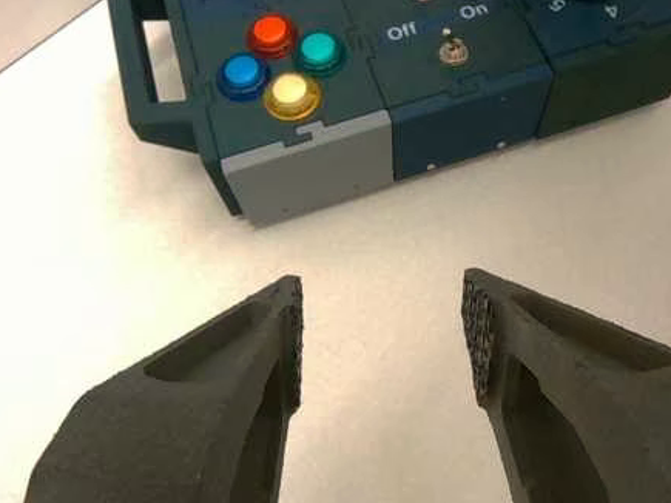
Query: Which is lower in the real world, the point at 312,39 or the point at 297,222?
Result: The point at 297,222.
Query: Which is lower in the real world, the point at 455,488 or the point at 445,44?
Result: The point at 455,488.
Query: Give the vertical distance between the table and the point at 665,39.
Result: ~3.3 inches.
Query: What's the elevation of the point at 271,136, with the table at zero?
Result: ~3.4 inches.
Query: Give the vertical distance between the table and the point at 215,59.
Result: ~3.4 inches.
